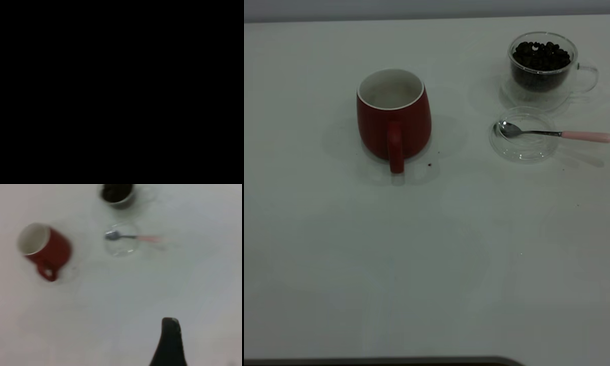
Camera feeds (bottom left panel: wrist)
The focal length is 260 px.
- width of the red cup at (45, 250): 112 mm
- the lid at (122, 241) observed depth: 580 mm
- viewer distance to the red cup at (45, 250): 544 mm
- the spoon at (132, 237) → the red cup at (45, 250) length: 182 mm
